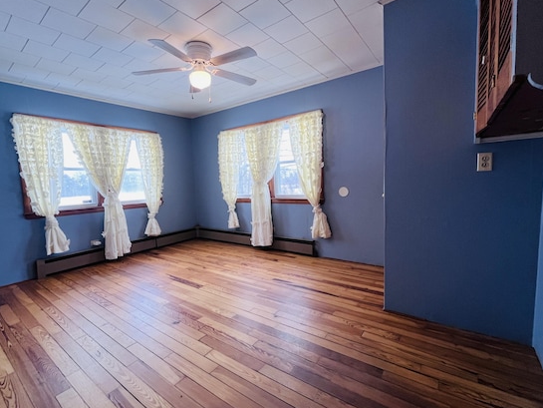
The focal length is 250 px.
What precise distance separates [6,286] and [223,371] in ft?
10.6

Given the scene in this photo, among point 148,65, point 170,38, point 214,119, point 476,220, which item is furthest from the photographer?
point 214,119

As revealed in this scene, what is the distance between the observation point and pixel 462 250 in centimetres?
193

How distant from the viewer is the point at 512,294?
1792 mm

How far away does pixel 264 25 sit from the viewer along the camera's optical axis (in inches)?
85.8

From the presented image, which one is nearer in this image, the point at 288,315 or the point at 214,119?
the point at 288,315

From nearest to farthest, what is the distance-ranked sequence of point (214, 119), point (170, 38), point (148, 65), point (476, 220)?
point (476, 220) < point (170, 38) < point (148, 65) < point (214, 119)

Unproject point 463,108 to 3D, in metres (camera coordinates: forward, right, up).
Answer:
(1.85, 1.35, 0.67)

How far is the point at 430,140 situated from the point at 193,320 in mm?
2418

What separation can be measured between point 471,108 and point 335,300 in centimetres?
187

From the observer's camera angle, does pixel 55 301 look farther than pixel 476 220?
Yes

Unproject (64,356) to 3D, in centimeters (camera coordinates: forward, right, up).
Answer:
(161, -147, -108)

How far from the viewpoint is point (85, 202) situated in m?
3.60

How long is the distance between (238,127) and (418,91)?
3.00 meters

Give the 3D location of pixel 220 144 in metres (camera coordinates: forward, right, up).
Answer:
(4.58, -0.98, 1.12)

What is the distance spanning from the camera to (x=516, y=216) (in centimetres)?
176

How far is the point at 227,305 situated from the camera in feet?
7.65

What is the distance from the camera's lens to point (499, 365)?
5.19 ft

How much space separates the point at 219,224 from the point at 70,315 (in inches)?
117

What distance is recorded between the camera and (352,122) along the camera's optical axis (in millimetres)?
3367

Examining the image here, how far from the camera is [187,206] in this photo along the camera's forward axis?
5081 mm

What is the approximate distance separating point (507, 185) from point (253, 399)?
2.10 m

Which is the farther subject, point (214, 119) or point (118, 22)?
point (214, 119)
